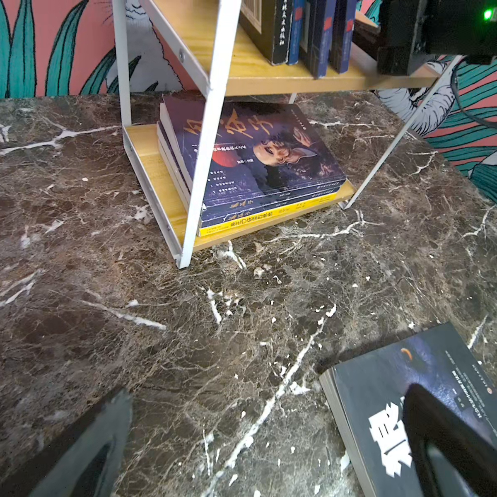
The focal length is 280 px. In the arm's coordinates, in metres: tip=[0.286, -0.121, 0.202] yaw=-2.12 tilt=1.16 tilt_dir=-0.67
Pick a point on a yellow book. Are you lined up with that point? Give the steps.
Yellow book: at (282, 211)
Spot straight below the gripper: (203, 451)
Error right in the picture ≈ 0.067 m
Error up in the picture ≈ 0.235 m
Picture right, in the arm's axes = (cos(yaw), sin(yaw)) = (cos(-2.12), sin(-2.12)) = (-0.522, -0.853)
Picture up, in the arm's axes = (-sin(yaw), cos(yaw)) = (0.853, -0.522)
Move = error right × picture right + error up × picture up = 0.067 × (-0.522, -0.853) + 0.235 × (0.853, -0.522) = (0.165, -0.180) m
New position = tip + move = (0.286, -0.121) + (0.165, -0.180) = (0.451, -0.301) m
Length of the move = √(0.165² + (-0.180)²) = 0.244 m
Lined up (within 0.02 m)? 0.244 ≥ 0.02, so no
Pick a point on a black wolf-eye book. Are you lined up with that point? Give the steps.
Black wolf-eye book: at (266, 16)
Spot straight below the gripper: (203, 451)
Error right in the picture ≈ -0.009 m (as if seen from straight overhead; perspective puts the point's pixel right of the landing spot)
Error up in the picture ≈ 0.201 m
Picture right, in the arm's axes = (cos(yaw), sin(yaw)) = (cos(-2.12), sin(-2.12)) = (-0.522, -0.853)
Picture up, in the arm's axes = (-sin(yaw), cos(yaw)) = (0.853, -0.522)
Move = error right × picture right + error up × picture up = -0.009 × (-0.522, -0.853) + 0.201 × (0.853, -0.522) = (0.176, -0.097) m
New position = tip + move = (0.286, -0.121) + (0.176, -0.097) = (0.462, -0.218) m
Length of the move = √(0.176² + (-0.097)²) = 0.201 m
Lined up (within 0.02 m)? 0.201 ≥ 0.02, so no
